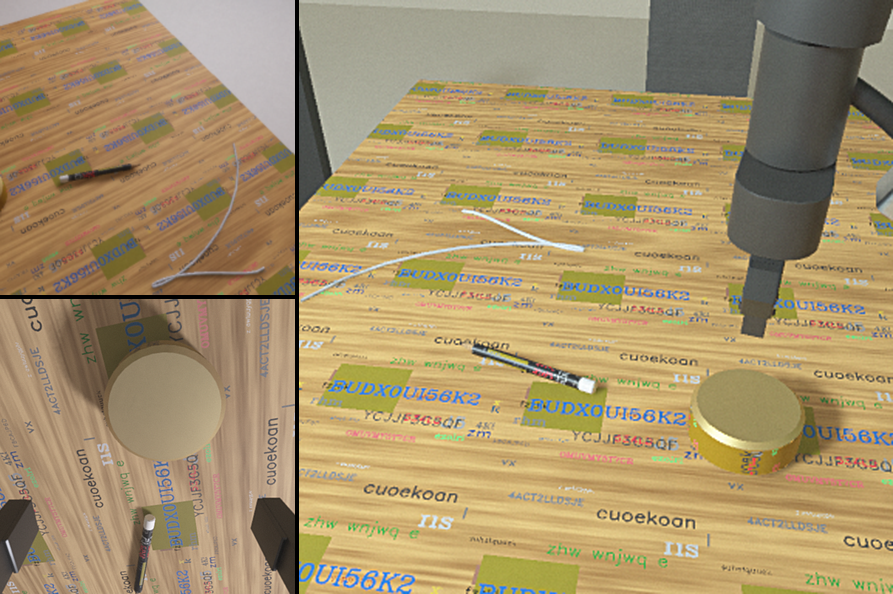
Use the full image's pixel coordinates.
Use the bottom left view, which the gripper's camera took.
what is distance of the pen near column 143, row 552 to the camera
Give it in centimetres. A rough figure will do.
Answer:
roughly 28 cm
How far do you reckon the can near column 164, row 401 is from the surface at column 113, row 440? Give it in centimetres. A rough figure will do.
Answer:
roughly 7 cm
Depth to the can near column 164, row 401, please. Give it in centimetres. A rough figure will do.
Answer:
roughly 18 cm
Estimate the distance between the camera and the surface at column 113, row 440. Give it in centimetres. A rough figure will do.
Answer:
roughly 23 cm
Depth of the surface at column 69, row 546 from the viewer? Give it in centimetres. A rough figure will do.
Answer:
roughly 29 cm
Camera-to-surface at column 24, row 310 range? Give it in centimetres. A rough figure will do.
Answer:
roughly 18 cm
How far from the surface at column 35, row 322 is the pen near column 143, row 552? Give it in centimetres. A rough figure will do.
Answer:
roughly 24 cm
